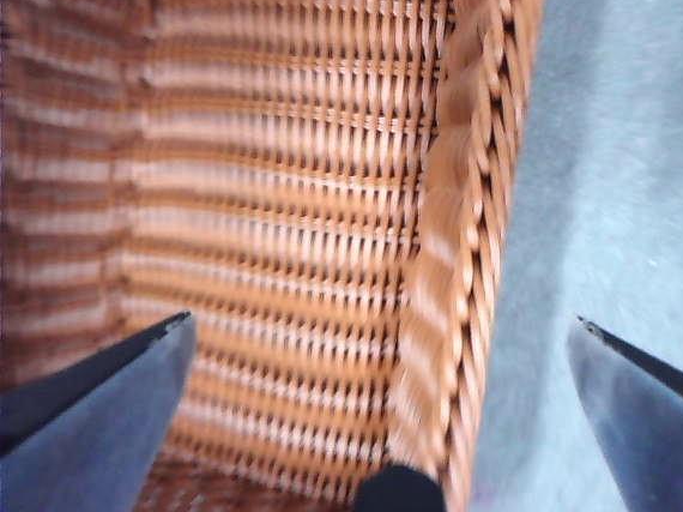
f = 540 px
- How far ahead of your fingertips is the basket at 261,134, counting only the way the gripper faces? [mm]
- 106 millimetres
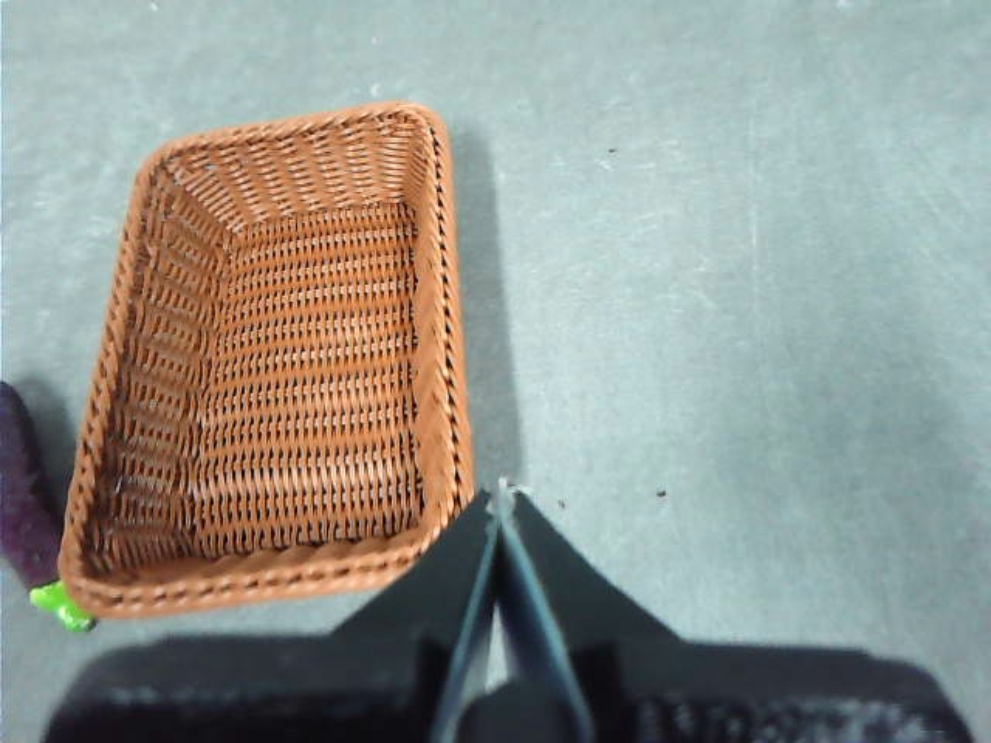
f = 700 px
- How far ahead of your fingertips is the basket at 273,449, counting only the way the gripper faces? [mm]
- 233 millimetres
